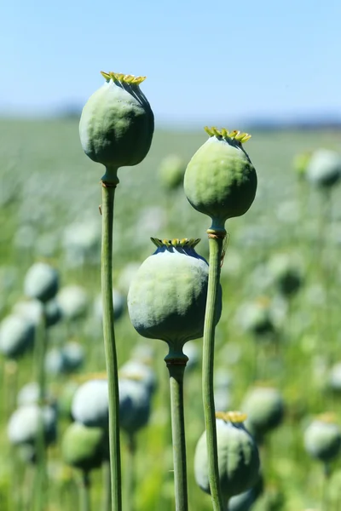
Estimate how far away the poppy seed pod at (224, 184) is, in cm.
102.3
